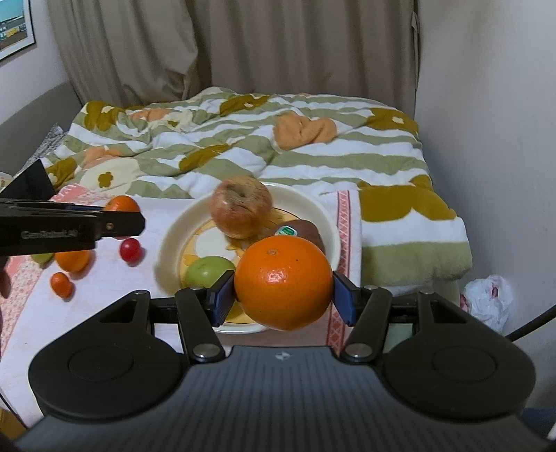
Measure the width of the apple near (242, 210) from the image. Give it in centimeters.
roughly 6.8 cm
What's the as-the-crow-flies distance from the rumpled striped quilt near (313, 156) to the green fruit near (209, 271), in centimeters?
Around 62.2 cm.
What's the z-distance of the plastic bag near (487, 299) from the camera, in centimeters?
The camera is 45.1 cm from the plastic bag near (487, 299).
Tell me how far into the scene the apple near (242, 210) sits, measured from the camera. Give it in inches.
The apple near (242, 210) sits about 10.5 in away.
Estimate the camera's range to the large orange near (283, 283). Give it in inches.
That's 4.5 in.
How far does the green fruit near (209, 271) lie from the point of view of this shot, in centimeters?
22.0 cm, roughly.
